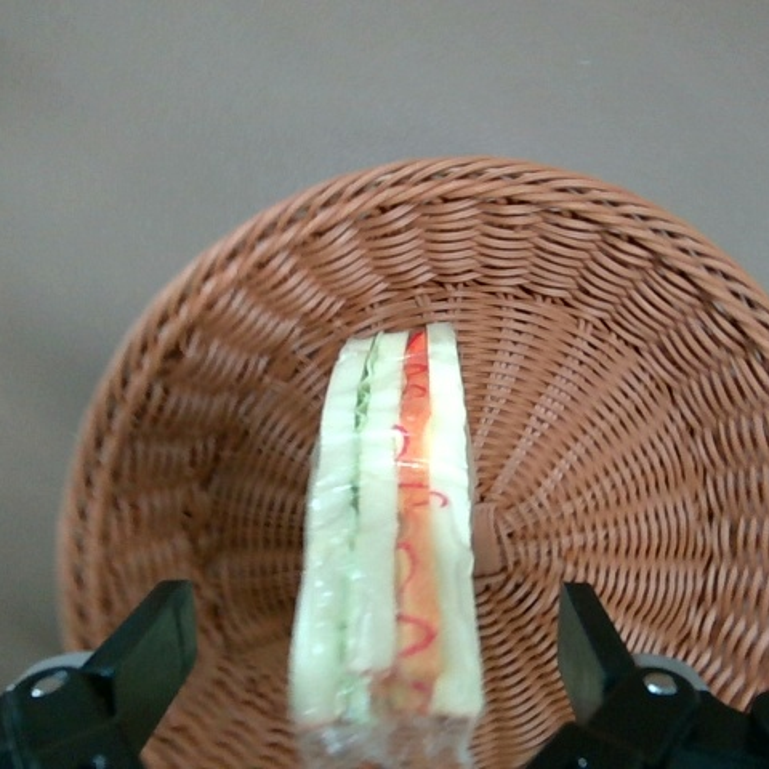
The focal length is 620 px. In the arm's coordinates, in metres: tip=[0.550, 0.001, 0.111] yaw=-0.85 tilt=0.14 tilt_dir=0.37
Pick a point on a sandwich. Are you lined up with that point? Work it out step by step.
Sandwich: at (391, 531)
Going straight down, the gripper lands at: (381, 591)
Error right in the picture ≈ 0.003 m
Error up in the picture ≈ 0.012 m
Picture right, in the arm's axes = (cos(yaw), sin(yaw)) = (cos(-0.85), sin(-0.85)) = (0.660, -0.751)
Picture up, in the arm's axes = (-sin(yaw), cos(yaw)) = (0.751, 0.660)
Move = error right * picture right + error up * picture up = 0.003 * (0.660, -0.751) + 0.012 * (0.751, 0.660) = (0.011, 0.006) m
Target = tip + move = (0.550, 0.001) + (0.011, 0.006) = (0.561, 0.007) m
Distance to move = sqrt(0.011^2 + 0.006^2) = 0.013 m
Lined up (within 0.02 m)? 0.013 < 0.02, so yes
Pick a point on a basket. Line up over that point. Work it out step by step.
Basket: at (681, 402)
Going straight down, the gripper lands at: (381, 591)
Error right in the picture ≈ 0.127 m
Error up in the picture ≈ 0.043 m
Picture right, in the arm's axes = (cos(yaw), sin(yaw)) = (cos(-0.85), sin(-0.85)) = (0.660, -0.751)
Picture up, in the arm's axes = (-sin(yaw), cos(yaw)) = (0.751, 0.660)
Move = error right * picture right + error up * picture up = 0.127 * (0.660, -0.751) + 0.043 * (0.751, 0.660) = (0.116, -0.067) m
Target = tip + move = (0.550, 0.001) + (0.116, -0.067) = (0.666, -0.066) m
Distance to move = sqrt(0.116^2 + (-0.067)^2) = 0.134 m
Already lined up (within 0.02 m)? 0.134 >= 0.02, so no
